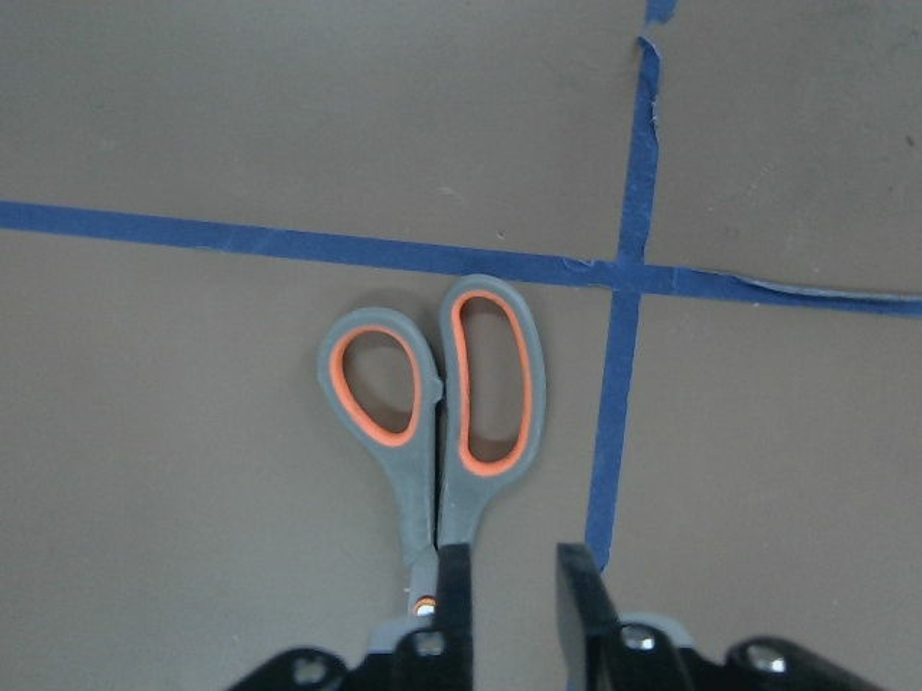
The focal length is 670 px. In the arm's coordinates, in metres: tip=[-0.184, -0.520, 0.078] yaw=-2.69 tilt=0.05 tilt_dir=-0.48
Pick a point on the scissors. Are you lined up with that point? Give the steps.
Scissors: pixel (471, 481)
Going straight down, the gripper lands at: (505, 493)
Offset right in the image ≈ -0.012 m
Offset up in the image ≈ 0.005 m
Image right, in the arm's axes = (cos(yaw), sin(yaw)) = (cos(-2.69), sin(-2.69)) = (-0.900, -0.436)
Image up, in the arm's axes = (-sin(yaw), cos(yaw)) = (0.436, -0.900)
Move = offset right × image right + offset up × image up = -0.012 × (-0.900, -0.436) + 0.005 × (0.436, -0.900) = (0.013, 0.001) m
New position = tip + move = (-0.184, -0.520) + (0.013, 0.001) = (-0.171, -0.519) m
Distance to move = √(0.013² + 0.001²) = 0.013 m
Lined up (within 0.02 m)? 0.013 < 0.02, so yes
